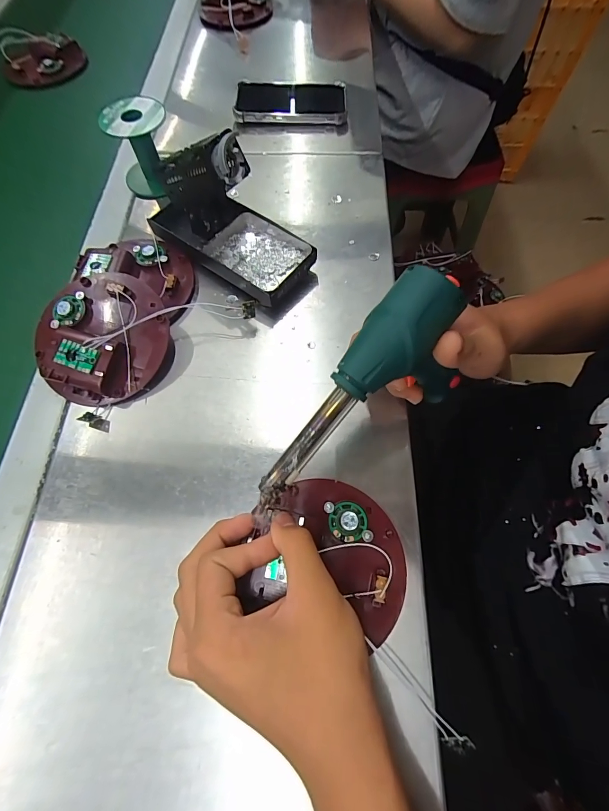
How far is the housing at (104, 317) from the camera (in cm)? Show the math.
Opposite edges: (34, 340), (173, 340)
True size: about 12.4 cm
Apparent size = 173 - 34 = 139 px
Focal length: about 340 px
Depth = focal length * true size / apparent size = 340 * 12.4 / 139 = 30.3 cm
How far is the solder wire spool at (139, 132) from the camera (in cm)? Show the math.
Opposite edges: (139, 96), (140, 198)
True size: about 11.5 cm
Apparent size = sqrt((140 - 139)^2 + (198 - 96)^2) = 102 px
Depth = focal length * true size / apparent size = 340 * 11.5 / 102 = 38.3 cm
